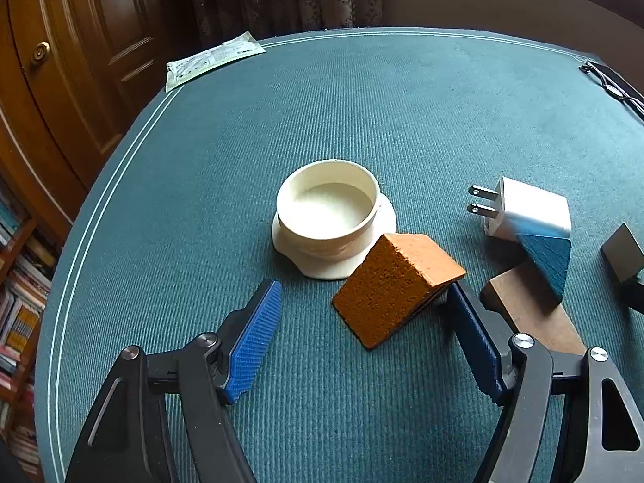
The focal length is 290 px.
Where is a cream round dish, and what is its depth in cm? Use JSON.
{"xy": [330, 217], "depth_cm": 14.0}
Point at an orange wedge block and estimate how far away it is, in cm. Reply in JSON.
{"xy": [395, 287], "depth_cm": 10.3}
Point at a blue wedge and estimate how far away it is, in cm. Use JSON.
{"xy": [548, 263], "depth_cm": 10.2}
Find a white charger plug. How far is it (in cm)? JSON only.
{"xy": [524, 212], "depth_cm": 12.3}
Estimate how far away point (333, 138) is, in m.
0.197
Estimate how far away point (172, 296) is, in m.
0.123
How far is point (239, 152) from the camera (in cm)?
19.4
